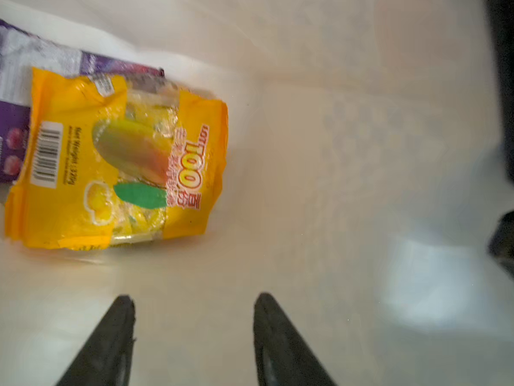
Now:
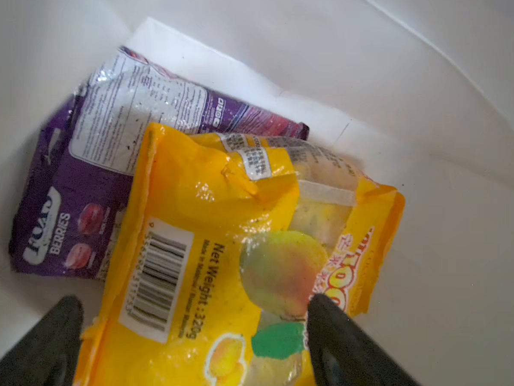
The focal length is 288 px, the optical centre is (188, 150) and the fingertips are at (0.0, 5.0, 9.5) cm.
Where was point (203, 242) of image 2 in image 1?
[68, 127]
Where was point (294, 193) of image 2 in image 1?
[123, 96]
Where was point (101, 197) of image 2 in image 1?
[20, 123]
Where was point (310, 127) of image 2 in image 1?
[165, 70]
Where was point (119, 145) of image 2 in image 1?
[25, 89]
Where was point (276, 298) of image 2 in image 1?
[132, 165]
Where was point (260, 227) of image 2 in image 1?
[104, 117]
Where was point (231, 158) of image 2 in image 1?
[86, 83]
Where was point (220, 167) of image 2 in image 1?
[79, 89]
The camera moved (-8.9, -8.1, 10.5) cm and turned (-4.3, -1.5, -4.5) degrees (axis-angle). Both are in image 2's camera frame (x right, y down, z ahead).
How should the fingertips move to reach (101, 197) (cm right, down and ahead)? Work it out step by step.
In image 1: (20, 123)
Lens distortion: small
Corrected for the turn = (20, 123) rotated by (4.3, 1.5, 4.5) degrees = (32, 89)
Disparity in y = 89 - 197 = -108 px
Pixels from centre = 89 - 150 = -61 px
Depth = (focal length * move down - pixels from centre * move ahead) / disparity = (288 * (-8.1) - (-61) * 10.5) / (-108) = (-2332.8 - (-640.5)) / (-108) = -1692.3 / (-108) = 15.7 cm
Right of the camera = (x - centre x) * depth / focal length = (101 - 188) * 15.7 / 288 = -4.7 cm
Down from the camera = (y - centre y) * depth / focal length = (197 - 150) * 15.7 / 288 = 2.6 cm
From the fingertips = (right, down, depth) - fingertips = (-4.7, 2.6, 15.7) - (0.0, 5.0, 9.5) = (-4.7, -2.4, 6.2) cm
If I closed now, would that point be between the fingertips? no
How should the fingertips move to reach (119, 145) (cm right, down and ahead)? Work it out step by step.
In image 1: (25, 89)
Lens distortion: small, but non-square pixels can throw off triangulation
Depth by eye ~ 15.6 cm
Right of the camera = (x - centre x) * depth / focal length = (119 - 188) * 15.6 / 288 = -3.7 cm
Down from the camera = (y - centre y) * depth / focal length = (145 - 150) * 15.6 / 288 = -0.3 cm
From the fingertips = (right, down, depth) - fingertips = (-3.7, -0.3, 15.6) - (0.0, 5.0, 9.5) = (-3.7, -5.3, 6.1) cm
If I closed now, would that point be between the fingertips? no
